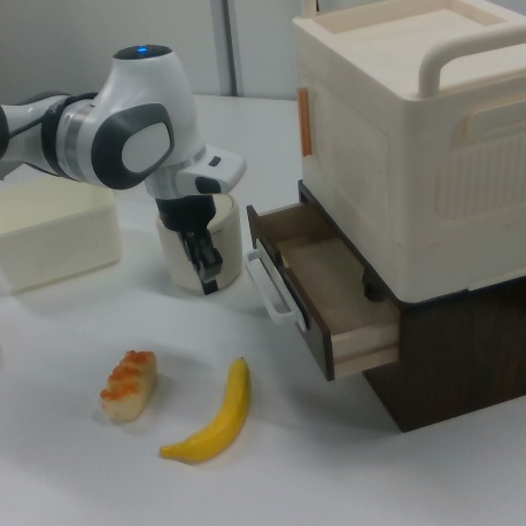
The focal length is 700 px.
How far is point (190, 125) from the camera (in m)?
0.83
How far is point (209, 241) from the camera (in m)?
0.91
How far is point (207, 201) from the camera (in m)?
0.89
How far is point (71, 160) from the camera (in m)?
0.77
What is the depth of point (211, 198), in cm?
90.0
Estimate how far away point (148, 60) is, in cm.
76.9
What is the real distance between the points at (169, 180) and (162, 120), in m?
0.10
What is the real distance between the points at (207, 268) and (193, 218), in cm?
6.7
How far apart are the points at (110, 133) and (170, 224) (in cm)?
19.1
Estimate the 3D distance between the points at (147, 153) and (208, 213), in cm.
15.6
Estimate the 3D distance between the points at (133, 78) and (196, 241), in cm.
23.3
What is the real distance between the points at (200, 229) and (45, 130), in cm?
23.2
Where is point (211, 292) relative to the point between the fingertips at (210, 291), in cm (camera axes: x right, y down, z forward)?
0.2, 0.1, -1.3
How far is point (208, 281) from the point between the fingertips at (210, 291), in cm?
3.0
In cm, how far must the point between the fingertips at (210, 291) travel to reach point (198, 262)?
6.9
